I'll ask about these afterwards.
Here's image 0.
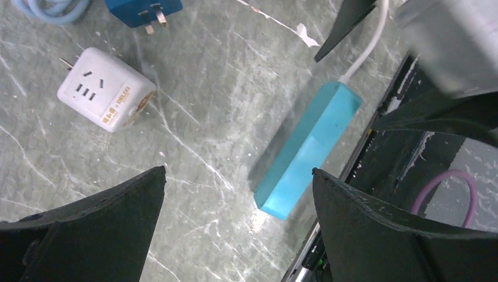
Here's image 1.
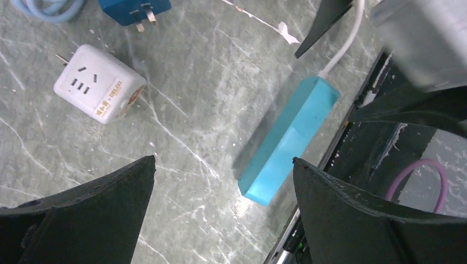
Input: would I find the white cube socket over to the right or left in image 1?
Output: left
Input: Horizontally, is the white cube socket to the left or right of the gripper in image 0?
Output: left
